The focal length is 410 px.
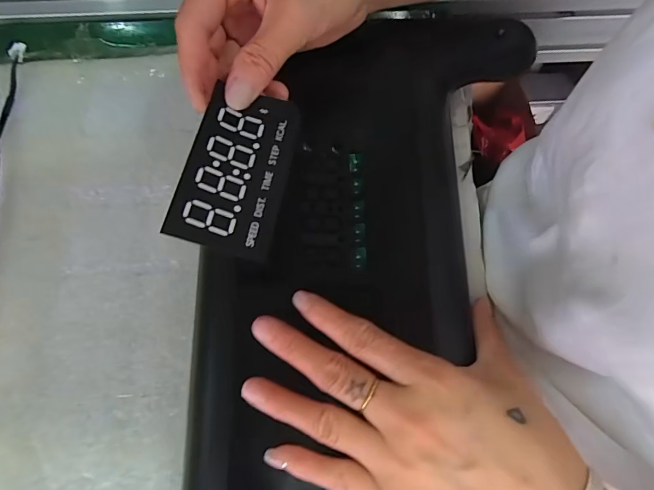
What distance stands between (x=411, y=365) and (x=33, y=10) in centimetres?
41.0

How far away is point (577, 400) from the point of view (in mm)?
222

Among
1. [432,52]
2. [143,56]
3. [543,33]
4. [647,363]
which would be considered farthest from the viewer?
[543,33]

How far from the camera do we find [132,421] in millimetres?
254

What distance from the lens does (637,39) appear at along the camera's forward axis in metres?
0.160

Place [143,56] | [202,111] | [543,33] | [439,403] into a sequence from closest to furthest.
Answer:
1. [439,403]
2. [202,111]
3. [143,56]
4. [543,33]

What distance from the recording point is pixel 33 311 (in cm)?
27.3

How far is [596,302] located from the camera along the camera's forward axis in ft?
0.564

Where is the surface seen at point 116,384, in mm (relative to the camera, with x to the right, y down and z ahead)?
(-133, 88, 259)

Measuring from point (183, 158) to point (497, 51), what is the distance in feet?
0.767

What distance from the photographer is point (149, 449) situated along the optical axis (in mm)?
248

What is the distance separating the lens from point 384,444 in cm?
18.8

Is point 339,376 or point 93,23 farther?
point 93,23

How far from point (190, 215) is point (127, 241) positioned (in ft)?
0.391

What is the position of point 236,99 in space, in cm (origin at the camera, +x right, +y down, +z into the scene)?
(-4.7, -7.6, 21.3)

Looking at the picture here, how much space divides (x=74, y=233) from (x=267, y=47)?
7.45 inches

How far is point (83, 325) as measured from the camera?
270 mm

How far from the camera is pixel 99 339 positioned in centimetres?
26.7

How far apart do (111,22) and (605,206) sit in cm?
38.1

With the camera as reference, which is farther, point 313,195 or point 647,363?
point 313,195

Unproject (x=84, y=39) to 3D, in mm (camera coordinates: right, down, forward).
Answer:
(-198, -167, 334)

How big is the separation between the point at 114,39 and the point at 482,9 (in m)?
0.306

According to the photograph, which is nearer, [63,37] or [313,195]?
[313,195]
